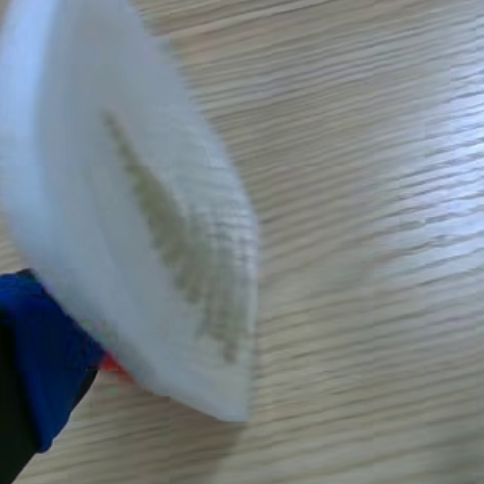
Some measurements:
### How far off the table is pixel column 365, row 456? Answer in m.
0.00 meters

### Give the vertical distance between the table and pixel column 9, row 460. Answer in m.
0.07 meters

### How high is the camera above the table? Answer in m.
0.17 meters

